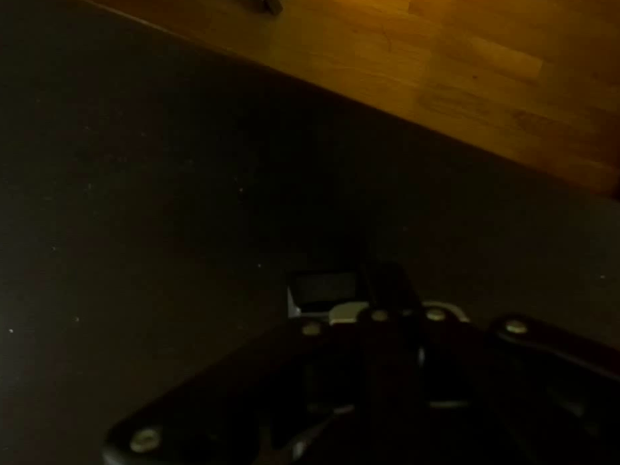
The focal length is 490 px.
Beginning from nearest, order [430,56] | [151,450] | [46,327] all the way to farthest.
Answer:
1. [151,450]
2. [46,327]
3. [430,56]

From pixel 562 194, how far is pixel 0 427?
0.803 feet

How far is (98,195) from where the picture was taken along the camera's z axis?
174mm

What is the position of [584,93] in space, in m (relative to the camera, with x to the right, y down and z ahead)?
(0.642, -0.327, 1.173)

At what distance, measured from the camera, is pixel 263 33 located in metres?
1.039

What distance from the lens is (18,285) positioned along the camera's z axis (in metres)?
0.180

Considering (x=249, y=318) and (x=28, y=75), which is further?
(x=249, y=318)

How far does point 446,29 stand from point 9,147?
3.577ft

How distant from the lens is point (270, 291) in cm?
19.4

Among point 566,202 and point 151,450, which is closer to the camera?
point 151,450

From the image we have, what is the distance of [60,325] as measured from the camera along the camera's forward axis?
0.187 meters

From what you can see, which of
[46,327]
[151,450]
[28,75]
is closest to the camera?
[151,450]

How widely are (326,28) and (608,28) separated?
647 millimetres

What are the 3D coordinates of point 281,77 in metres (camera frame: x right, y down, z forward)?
(-0.010, -0.054, 0.171)

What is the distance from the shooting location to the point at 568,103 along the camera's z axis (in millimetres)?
1176

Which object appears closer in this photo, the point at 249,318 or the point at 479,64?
the point at 249,318

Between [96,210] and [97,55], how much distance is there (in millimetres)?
53

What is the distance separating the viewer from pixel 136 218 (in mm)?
179

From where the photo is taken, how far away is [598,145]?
1.213 meters

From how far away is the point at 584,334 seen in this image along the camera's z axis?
8.45 inches

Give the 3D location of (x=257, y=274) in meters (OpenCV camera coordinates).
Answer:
(-0.021, 0.016, 0.191)

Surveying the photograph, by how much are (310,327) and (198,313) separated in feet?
0.280
